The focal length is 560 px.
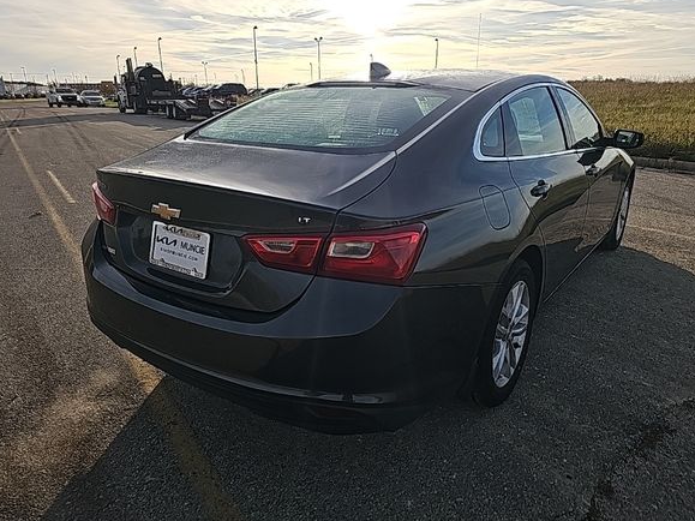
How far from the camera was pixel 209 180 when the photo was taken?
2.11 meters

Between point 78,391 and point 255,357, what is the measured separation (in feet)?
4.72

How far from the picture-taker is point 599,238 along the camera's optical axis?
4.43 meters

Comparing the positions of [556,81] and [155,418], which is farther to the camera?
[556,81]

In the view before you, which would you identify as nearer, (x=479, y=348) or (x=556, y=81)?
(x=479, y=348)

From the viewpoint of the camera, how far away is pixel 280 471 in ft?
7.61

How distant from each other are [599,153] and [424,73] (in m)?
1.62

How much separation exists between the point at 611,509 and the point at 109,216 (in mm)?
2388

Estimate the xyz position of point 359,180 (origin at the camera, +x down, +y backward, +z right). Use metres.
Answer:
(-0.29, -2.02, 0.04)

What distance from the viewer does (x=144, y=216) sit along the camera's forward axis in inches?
90.6

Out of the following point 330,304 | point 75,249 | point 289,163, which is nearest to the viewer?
point 330,304

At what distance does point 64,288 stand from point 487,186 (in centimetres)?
338

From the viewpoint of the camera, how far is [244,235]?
196cm

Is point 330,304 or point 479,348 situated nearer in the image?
point 330,304

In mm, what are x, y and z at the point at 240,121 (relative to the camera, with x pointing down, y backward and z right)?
(-744, -3008, -573)

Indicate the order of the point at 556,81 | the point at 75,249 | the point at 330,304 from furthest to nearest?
the point at 75,249 > the point at 556,81 > the point at 330,304

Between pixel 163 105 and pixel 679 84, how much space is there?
32.2 metres

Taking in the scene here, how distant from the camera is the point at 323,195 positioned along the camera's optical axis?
6.34ft

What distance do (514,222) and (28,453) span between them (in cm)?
237

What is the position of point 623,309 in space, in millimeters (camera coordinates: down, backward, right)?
(343, -3915, 1950)

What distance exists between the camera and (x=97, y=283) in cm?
251

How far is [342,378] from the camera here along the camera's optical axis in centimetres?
191

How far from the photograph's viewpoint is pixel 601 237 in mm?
4527
